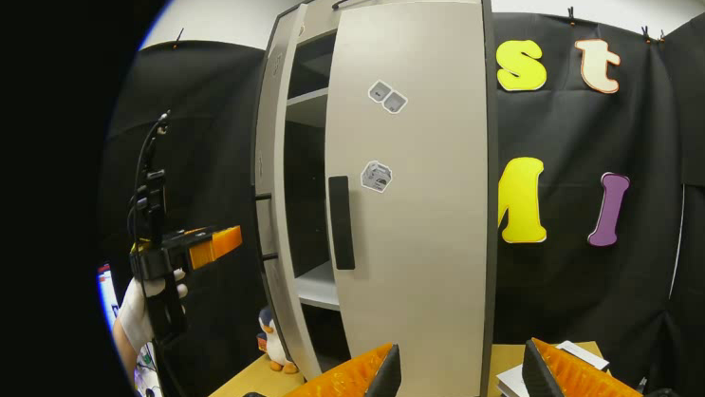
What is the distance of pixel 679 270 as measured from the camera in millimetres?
457

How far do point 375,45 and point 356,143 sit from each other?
7.55 inches

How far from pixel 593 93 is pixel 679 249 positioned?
75.0cm

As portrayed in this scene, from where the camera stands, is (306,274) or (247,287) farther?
(247,287)

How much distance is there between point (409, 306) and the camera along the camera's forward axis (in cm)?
38.1

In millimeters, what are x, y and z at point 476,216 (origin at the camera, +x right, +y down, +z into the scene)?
(161, 24, 349)

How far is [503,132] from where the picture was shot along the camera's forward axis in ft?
2.872

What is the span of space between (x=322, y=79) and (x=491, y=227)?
68.5 cm

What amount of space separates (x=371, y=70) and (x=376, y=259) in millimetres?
314

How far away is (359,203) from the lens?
0.397m

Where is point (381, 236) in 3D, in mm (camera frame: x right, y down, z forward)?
(40, 58, 389)

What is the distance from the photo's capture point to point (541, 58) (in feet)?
2.566

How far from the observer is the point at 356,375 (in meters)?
0.106

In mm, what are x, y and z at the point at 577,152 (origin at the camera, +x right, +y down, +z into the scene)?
(715, -218, 732)

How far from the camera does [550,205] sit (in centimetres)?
78.3

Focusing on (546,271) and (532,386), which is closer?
(532,386)

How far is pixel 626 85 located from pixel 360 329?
1.223m

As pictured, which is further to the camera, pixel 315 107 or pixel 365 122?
pixel 315 107

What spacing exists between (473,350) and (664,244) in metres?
0.908

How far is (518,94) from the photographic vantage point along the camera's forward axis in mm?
840

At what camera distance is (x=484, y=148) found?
1.130 ft
